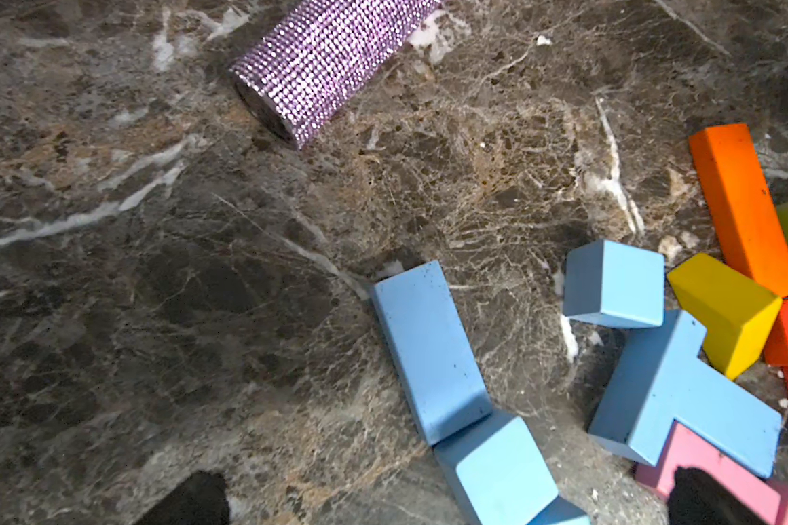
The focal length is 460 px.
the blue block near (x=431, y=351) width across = 1.2 inches.
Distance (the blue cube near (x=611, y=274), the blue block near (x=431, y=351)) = 3.1 inches.
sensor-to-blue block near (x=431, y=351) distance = 6.9 inches.
